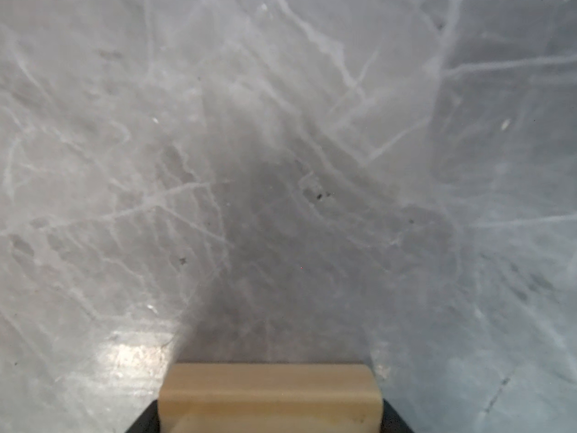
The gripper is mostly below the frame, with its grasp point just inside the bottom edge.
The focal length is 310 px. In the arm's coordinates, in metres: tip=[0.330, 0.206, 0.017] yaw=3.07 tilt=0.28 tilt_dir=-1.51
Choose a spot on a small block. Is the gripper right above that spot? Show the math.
Small block: at (270, 426)
Going straight down, the gripper lands at: (265, 416)
Gap right in the image ≈ 0.001 m
Gap up in the image ≈ 0.007 m (measured in the arm's xy plane; from this camera angle, the point appears below the landing spot)
Image right, in the arm's axes = (cos(yaw), sin(yaw)) = (cos(3.07), sin(3.07)) = (-0.997, 0.072)
Image up, in the arm's axes = (-sin(yaw), cos(yaw)) = (-0.072, -0.997)
Move = gap right × image right + gap up × image up = 0.001 × (-0.997, 0.072) + 0.007 × (-0.072, -0.997) = (-0.002, -0.007) m
Target = tip + move = (0.330, 0.206) + (-0.002, -0.007) = (0.328, 0.199) m
Length of the move = √((-0.002)² + (-0.007)²) = 0.007 m
Lined up (within 0.02 m)? 0.007 < 0.02, so yes
